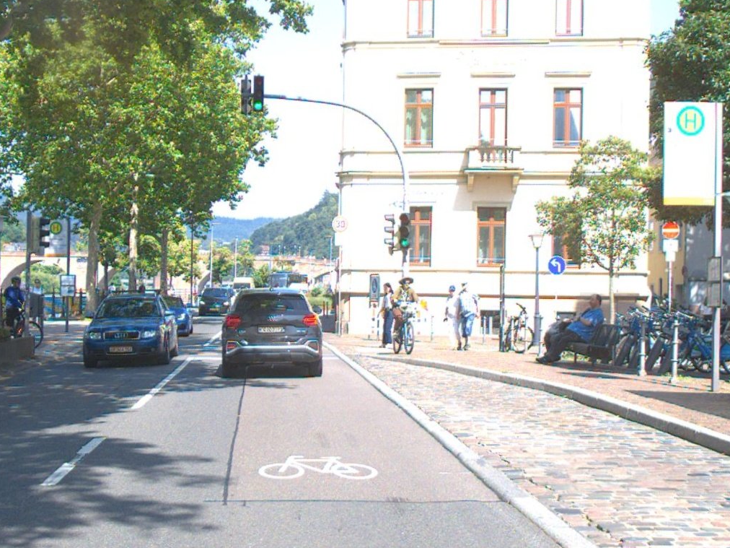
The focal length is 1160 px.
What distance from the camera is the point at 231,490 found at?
28.8 ft

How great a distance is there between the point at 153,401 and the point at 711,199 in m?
8.07

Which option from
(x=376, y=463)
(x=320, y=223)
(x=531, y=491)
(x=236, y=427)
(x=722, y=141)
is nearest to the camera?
(x=531, y=491)

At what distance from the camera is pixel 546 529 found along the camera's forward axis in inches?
296

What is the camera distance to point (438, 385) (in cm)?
1792

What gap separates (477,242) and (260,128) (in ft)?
33.2

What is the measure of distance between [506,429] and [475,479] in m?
2.95

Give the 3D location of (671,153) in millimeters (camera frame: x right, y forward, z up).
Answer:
(4200, 16370, 1579)

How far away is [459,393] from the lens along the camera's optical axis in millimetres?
16557

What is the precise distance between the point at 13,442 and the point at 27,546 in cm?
516

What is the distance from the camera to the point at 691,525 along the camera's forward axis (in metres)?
7.47

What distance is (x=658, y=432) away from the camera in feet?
40.4

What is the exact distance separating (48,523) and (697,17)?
528 inches

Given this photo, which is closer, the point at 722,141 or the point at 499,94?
the point at 722,141

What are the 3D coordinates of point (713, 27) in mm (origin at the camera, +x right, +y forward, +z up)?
(5020, 17263, 3389)

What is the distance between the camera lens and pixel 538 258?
4278 cm

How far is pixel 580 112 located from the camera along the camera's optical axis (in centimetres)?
4284

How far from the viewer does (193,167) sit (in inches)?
2026

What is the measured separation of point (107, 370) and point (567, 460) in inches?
537

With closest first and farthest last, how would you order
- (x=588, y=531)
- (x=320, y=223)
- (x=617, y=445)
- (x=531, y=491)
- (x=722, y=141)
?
(x=588, y=531) < (x=531, y=491) < (x=617, y=445) < (x=722, y=141) < (x=320, y=223)

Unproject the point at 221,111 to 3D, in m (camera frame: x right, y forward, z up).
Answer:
(-5.78, 46.64, 6.24)

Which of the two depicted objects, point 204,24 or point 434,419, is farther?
point 204,24

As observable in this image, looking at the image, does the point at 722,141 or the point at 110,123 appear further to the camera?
the point at 110,123
